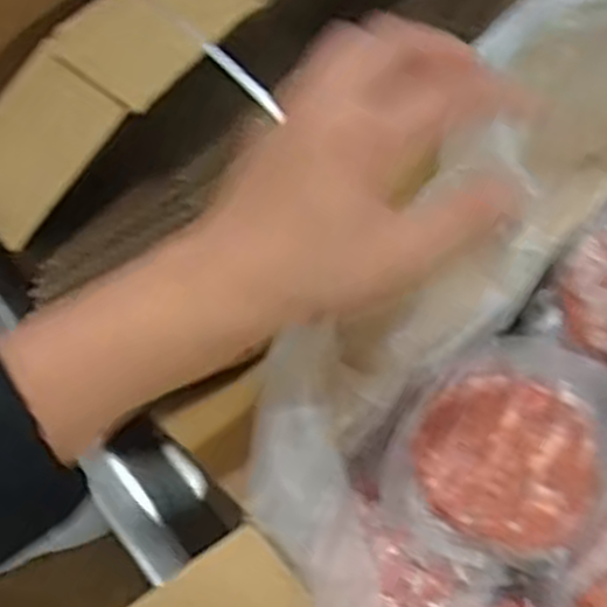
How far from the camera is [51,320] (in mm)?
346

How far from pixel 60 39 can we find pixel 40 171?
78mm

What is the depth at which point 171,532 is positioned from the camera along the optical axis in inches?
20.12

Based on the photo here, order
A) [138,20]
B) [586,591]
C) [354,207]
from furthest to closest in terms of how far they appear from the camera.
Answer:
[138,20] > [586,591] > [354,207]

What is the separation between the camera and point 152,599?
0.401 metres

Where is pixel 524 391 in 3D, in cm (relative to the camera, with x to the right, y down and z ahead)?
(11.2, 4.5, 46.2)

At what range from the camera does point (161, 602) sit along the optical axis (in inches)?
15.72

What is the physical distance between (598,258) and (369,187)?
0.210 metres

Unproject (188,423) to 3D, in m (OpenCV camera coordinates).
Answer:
(-0.064, 0.067, 0.494)

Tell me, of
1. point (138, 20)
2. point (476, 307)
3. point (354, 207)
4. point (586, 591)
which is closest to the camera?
point (354, 207)

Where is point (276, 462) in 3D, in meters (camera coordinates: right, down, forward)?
(-0.014, 0.080, 0.445)

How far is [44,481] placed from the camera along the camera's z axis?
0.341 metres

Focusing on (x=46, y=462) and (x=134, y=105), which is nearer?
(x=46, y=462)

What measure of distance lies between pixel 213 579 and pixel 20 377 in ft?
0.462

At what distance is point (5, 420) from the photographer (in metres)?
0.332

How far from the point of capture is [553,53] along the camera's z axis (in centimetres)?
45.8

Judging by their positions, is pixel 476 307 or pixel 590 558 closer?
pixel 590 558

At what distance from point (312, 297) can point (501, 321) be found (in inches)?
6.78

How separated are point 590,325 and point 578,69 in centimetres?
13.0

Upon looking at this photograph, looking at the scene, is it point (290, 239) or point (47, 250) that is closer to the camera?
point (290, 239)

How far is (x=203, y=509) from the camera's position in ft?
1.697

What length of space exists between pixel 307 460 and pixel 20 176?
22.8cm

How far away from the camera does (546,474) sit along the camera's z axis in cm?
44.5
